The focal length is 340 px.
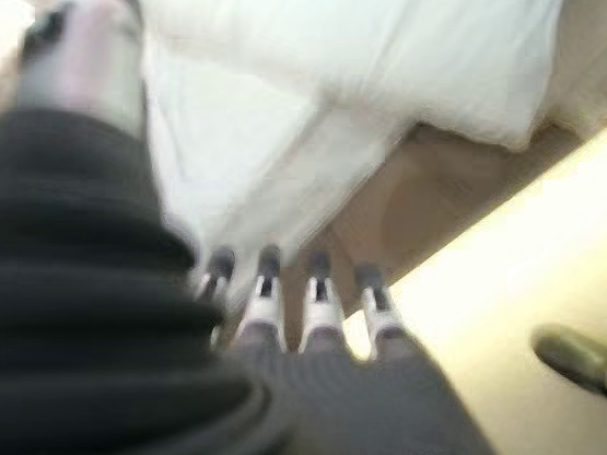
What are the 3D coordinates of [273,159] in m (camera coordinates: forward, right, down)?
(0.513, -0.046, -0.105)

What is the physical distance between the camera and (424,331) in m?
0.660

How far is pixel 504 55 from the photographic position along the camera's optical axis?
34.7 centimetres

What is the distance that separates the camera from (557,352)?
542mm

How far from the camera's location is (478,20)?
1.112 ft

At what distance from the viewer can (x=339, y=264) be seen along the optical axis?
0.574 meters

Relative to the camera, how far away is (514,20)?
13.14 inches

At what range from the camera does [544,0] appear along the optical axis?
326 mm

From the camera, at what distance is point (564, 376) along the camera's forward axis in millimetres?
535

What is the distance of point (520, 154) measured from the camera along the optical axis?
45.1 cm

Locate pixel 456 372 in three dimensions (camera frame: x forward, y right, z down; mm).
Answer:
(617, 251, 240)

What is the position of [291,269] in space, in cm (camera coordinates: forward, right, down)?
(63.0, -2.4, 7.7)
